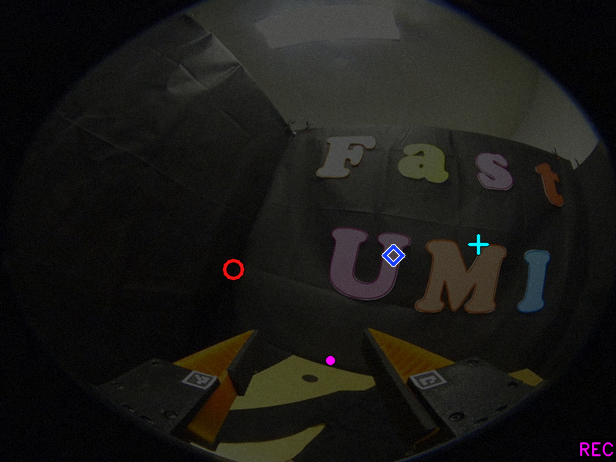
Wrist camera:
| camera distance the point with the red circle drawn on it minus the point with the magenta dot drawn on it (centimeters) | 26.2 |
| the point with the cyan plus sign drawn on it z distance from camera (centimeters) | 55.2 |
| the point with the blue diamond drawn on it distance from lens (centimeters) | 69.4 |
